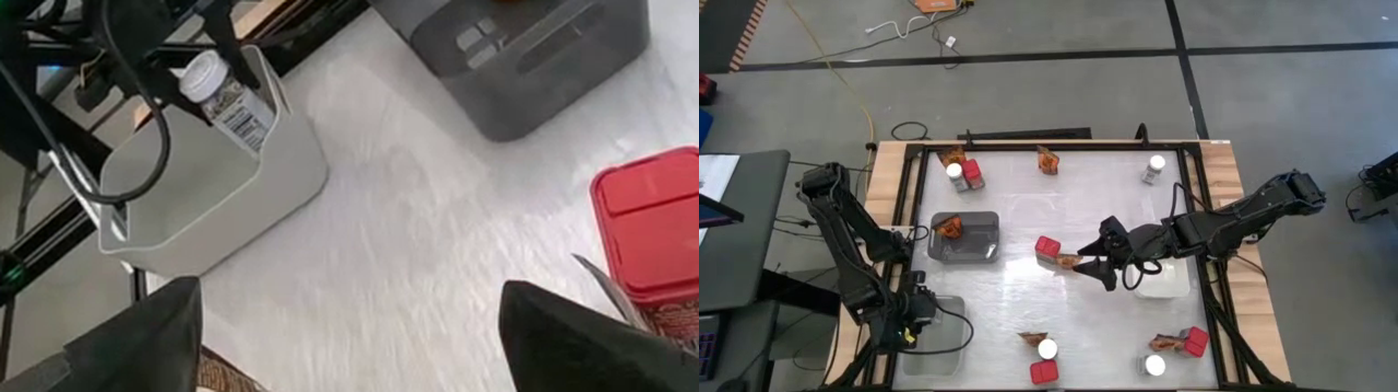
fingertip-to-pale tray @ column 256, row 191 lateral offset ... left by 0.046 meters
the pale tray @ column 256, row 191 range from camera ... 0.459 meters
